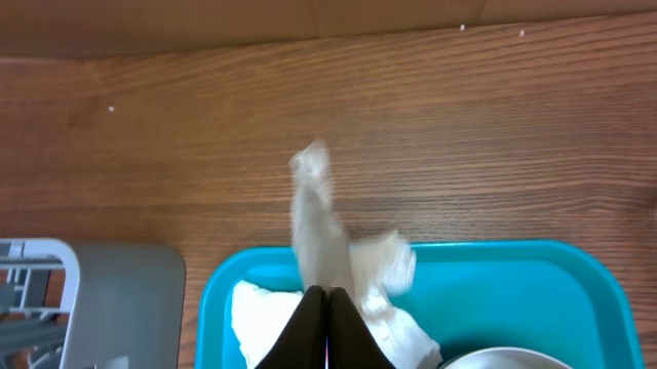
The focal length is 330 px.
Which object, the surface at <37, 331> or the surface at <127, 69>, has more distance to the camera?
That would be the surface at <127, 69>.

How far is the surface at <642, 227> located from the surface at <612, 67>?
Best guess: 13.7 cm.

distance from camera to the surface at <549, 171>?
Roughly 26.6 cm.

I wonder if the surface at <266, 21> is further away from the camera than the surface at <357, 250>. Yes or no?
yes

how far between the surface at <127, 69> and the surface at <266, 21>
About 16.7 cm apart.

